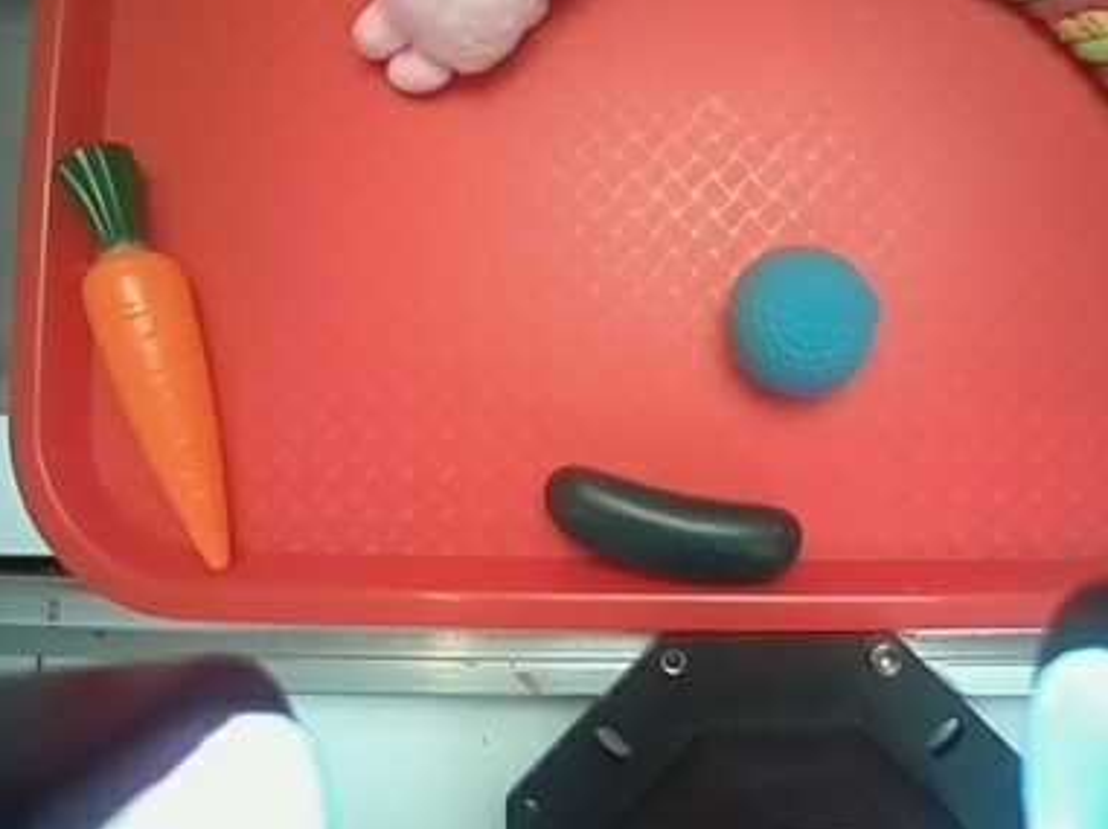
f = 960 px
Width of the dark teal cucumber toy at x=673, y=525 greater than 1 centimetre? Yep
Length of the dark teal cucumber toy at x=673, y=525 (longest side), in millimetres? 69 millimetres
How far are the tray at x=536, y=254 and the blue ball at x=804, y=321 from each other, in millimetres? 86 millimetres
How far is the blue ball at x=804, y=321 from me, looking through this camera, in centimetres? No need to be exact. 25 centimetres
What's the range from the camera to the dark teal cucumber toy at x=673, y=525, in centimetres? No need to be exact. 26 centimetres
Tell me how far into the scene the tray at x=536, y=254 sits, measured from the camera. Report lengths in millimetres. 282 millimetres
